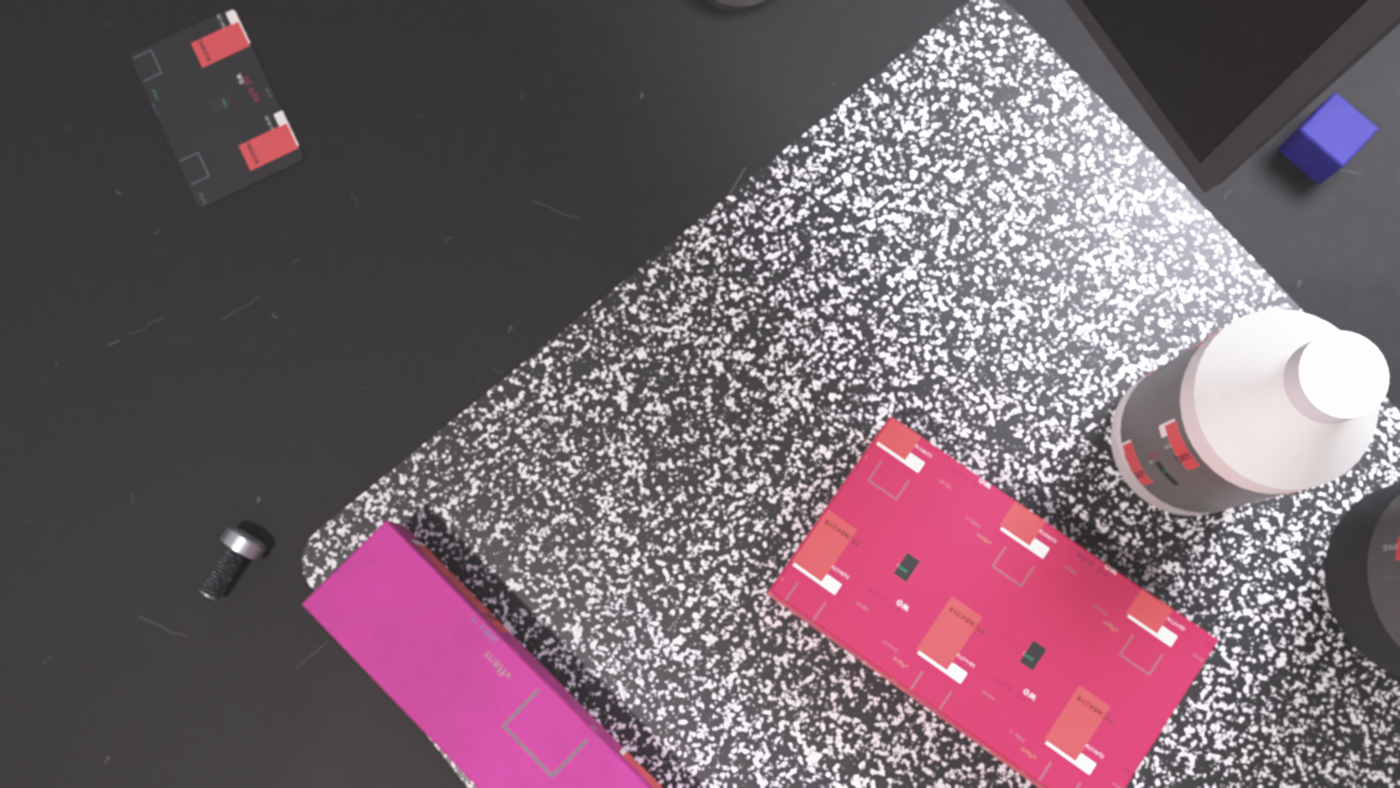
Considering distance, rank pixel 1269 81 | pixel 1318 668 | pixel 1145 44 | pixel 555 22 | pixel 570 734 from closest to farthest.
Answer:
1. pixel 1269 81
2. pixel 1145 44
3. pixel 570 734
4. pixel 1318 668
5. pixel 555 22

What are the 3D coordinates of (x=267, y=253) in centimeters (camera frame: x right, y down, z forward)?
(-20.1, -6.5, 62.4)

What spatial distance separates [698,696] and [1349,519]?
29.5 centimetres

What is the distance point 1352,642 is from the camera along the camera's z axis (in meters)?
0.586

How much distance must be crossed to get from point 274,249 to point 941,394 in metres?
0.315

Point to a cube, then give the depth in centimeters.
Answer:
(1328, 138), 60.3 centimeters

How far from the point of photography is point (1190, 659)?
0.552 meters

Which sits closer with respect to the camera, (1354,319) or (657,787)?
(657,787)

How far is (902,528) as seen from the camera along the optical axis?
0.562m

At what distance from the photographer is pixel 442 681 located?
1.807 ft

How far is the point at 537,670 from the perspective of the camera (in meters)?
0.560

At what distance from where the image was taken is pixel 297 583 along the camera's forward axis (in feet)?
1.958

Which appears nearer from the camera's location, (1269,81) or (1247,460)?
(1269,81)

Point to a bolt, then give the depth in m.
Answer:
[231, 560], 0.586 m

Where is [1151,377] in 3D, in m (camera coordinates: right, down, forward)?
(0.192, -0.007, 0.572)

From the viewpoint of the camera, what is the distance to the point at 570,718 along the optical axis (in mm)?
548

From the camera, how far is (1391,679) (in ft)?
1.918

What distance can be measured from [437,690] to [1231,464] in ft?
1.058

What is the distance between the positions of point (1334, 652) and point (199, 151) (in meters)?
0.563
